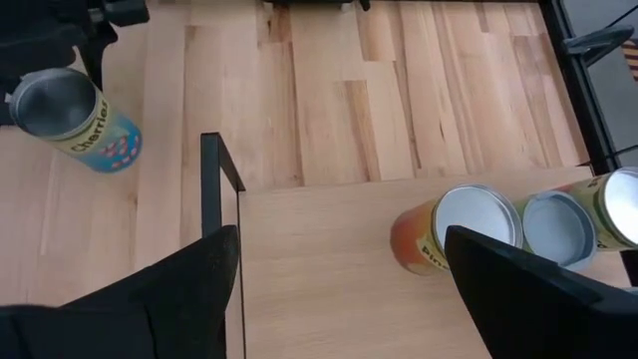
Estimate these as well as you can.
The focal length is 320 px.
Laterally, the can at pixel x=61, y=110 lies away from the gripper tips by 21 cm to the left.
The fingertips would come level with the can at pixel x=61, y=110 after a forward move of 16 cm.
